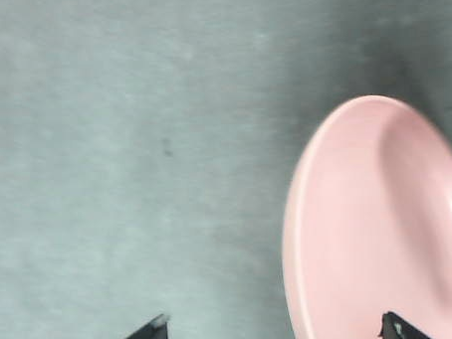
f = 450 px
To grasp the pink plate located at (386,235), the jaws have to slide right.
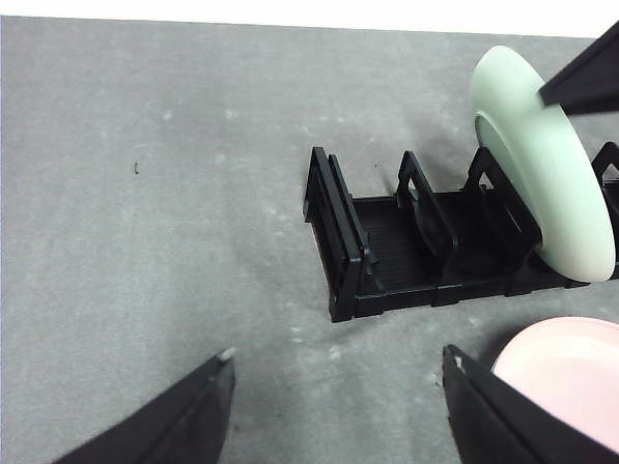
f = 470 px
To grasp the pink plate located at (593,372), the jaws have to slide right.
